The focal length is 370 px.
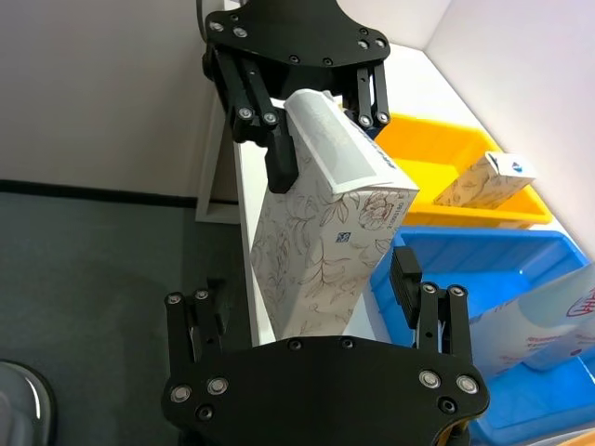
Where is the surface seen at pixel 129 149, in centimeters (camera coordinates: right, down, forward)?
(-51.0, -21.8, 109.3)

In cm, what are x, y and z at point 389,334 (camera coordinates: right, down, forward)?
(8.9, 11.3, 36.3)

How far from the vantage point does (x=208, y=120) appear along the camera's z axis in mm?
1041

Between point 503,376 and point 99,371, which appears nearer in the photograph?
point 503,376

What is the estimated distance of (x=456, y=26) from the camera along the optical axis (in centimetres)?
84.6

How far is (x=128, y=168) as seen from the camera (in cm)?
115.1

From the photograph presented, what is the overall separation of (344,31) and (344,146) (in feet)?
0.281

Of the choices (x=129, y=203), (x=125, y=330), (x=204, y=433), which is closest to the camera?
(x=204, y=433)

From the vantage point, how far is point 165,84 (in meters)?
0.942

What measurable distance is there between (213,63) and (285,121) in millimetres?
47

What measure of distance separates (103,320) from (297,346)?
1010mm

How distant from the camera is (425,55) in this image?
0.916 metres

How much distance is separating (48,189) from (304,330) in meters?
1.287

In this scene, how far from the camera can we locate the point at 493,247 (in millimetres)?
408

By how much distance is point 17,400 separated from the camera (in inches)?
26.10

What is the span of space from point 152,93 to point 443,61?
0.749 m

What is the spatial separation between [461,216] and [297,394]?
33.5 cm

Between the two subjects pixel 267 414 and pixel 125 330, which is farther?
pixel 125 330

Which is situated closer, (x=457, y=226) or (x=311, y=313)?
(x=311, y=313)

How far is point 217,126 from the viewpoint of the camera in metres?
0.997

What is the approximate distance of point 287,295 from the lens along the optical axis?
0.555 feet

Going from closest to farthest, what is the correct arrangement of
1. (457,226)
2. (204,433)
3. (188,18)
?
(204,433) → (457,226) → (188,18)

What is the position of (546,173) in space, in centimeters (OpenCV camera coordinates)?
(43.0, -8.4, 63.0)
